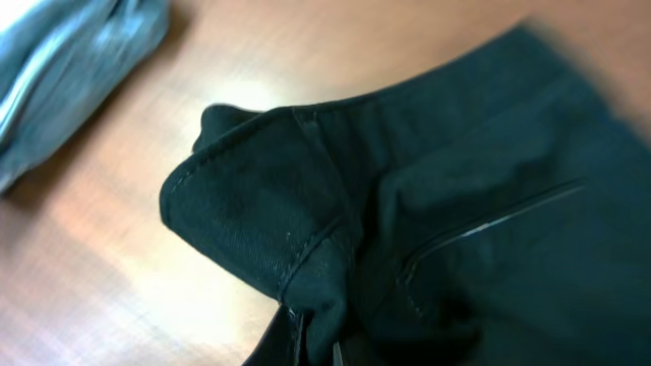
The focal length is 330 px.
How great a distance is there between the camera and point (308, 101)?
0.241 meters

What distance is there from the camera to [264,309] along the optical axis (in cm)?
21.0

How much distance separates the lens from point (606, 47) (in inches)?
8.12

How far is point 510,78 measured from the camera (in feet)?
0.674

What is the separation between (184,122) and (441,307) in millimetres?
224

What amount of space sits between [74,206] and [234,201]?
0.759 feet

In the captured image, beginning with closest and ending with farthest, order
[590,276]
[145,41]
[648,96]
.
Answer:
[590,276], [648,96], [145,41]

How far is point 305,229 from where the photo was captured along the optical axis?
10.4 centimetres

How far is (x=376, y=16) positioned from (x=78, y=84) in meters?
0.237

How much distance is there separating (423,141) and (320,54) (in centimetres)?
10.5

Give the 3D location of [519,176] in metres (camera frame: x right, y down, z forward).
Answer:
(0.114, -0.003, 0.190)

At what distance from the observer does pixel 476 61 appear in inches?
8.42

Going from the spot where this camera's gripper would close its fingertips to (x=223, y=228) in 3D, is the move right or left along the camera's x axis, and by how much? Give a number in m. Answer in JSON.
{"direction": "left", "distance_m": 0.030}

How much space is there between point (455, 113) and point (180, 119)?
20.3 cm

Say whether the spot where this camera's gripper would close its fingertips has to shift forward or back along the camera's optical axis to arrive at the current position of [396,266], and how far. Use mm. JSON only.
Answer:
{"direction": "forward", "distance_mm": 97}

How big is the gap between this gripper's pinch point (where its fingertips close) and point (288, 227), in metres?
0.025

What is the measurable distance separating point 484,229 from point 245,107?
18.4 cm

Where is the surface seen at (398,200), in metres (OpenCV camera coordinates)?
(0.046, 0.011, 0.199)

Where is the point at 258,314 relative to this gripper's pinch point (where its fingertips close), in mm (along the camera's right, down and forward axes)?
(-40, 50, 115)

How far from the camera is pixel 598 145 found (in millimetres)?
185

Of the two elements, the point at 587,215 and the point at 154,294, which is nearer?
the point at 587,215

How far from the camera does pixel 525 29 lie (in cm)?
22.0

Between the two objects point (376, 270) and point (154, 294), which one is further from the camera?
point (154, 294)

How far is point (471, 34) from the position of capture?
228mm

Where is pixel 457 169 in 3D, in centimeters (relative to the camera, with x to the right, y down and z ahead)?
(8.1, -0.8, 19.7)

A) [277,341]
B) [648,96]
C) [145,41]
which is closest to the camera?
[277,341]

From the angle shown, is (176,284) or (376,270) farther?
(176,284)
